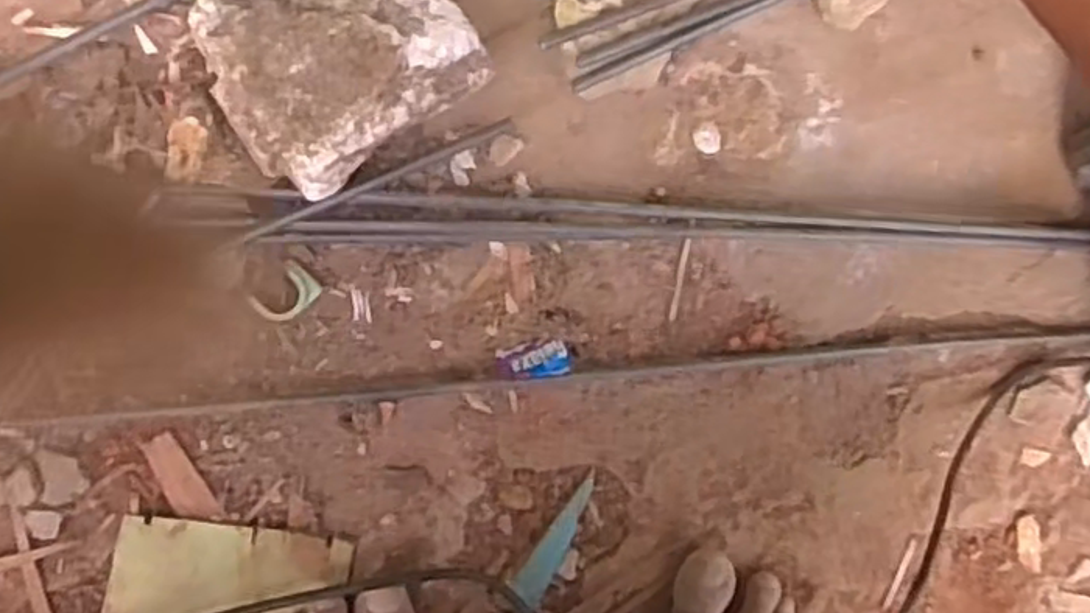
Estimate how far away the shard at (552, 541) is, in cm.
58.3
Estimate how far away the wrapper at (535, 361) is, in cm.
56.3
